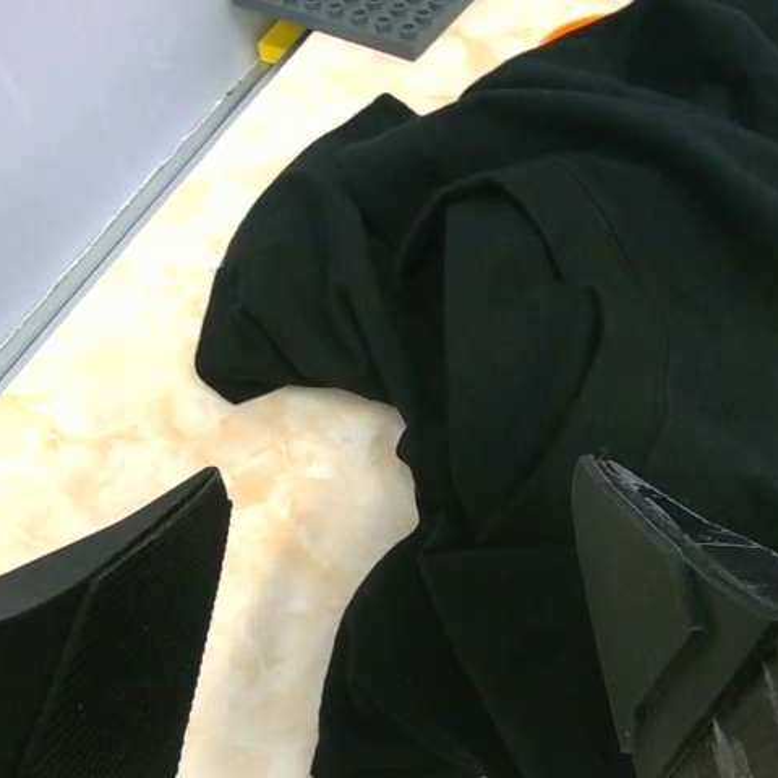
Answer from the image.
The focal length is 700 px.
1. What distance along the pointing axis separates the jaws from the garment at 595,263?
9.2 centimeters
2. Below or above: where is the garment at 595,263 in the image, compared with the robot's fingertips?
above
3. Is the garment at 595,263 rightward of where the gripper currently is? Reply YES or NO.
YES
